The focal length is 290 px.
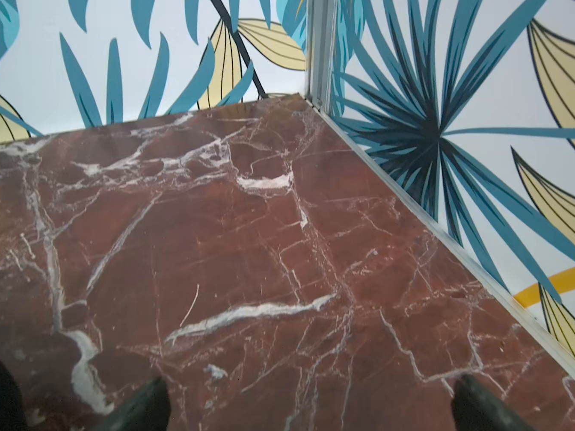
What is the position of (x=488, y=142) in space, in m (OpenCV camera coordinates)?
(0.196, -0.066, 0.267)

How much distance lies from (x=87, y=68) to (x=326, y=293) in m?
0.417

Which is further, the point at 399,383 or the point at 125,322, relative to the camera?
the point at 125,322

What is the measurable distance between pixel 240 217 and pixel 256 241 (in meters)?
0.035

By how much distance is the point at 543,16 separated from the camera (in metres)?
0.203

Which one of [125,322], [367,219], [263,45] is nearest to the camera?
[125,322]

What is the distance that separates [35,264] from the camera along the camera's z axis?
0.855 feet

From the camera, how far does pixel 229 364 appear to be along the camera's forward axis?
20.0cm

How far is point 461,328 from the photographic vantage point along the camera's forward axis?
214 mm

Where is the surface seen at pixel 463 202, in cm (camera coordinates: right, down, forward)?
(20.0, -1.3, 31.3)

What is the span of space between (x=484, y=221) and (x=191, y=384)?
0.308m

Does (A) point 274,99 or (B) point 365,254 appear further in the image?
(A) point 274,99

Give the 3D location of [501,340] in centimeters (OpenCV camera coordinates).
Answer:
(16.5, 8.9, 20.6)

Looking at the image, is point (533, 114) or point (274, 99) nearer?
point (533, 114)

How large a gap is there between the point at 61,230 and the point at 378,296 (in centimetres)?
29.5

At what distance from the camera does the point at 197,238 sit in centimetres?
27.8

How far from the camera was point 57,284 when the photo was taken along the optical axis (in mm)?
246

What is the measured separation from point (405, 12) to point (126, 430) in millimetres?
403

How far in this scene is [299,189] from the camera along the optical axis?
326 millimetres

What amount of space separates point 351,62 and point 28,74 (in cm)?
42.6

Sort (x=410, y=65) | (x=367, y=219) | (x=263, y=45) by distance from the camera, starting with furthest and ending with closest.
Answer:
(x=263, y=45)
(x=410, y=65)
(x=367, y=219)

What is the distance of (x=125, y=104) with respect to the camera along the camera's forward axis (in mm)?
449

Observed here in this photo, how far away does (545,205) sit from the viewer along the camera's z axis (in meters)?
0.232
